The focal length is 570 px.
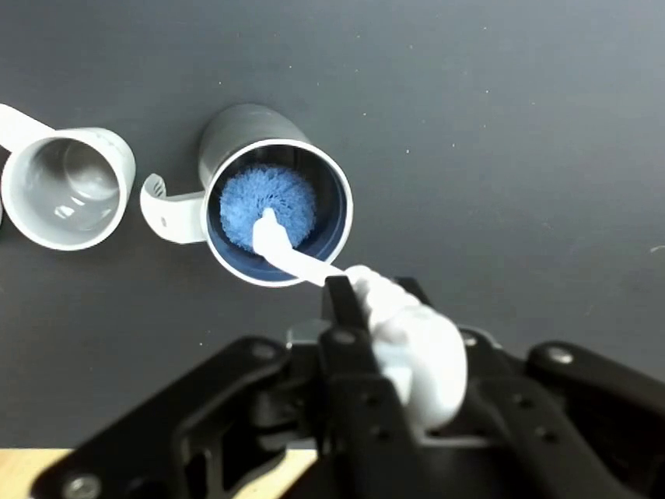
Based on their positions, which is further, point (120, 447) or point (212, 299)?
point (212, 299)

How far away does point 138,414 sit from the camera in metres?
0.097

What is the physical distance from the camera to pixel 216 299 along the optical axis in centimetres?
56.6

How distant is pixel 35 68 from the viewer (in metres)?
0.468

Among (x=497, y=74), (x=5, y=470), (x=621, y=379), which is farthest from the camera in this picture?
(x=5, y=470)

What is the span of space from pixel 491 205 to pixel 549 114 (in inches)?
4.02

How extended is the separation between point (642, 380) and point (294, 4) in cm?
45.9

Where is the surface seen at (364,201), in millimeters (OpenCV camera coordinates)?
(30, -47, 568)

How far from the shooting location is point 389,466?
0.081m

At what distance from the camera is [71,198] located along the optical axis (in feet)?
1.594

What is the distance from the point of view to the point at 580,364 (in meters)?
0.123

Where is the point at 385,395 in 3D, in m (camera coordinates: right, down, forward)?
(0.009, 0.025, 0.101)

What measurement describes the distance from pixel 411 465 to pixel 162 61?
48.0 centimetres

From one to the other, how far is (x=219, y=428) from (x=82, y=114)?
463mm

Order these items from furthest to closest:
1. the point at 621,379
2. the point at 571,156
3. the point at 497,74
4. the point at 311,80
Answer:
the point at 571,156 → the point at 497,74 → the point at 311,80 → the point at 621,379

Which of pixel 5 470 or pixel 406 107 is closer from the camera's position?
pixel 406 107

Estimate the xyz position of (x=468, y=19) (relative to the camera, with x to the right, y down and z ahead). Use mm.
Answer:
(122, -209, 537)

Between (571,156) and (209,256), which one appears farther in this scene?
(571,156)

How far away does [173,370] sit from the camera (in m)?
0.580

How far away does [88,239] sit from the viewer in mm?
402

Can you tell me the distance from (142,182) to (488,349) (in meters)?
0.448

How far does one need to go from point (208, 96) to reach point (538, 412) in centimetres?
46.3

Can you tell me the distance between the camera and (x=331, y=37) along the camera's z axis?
1.690 ft
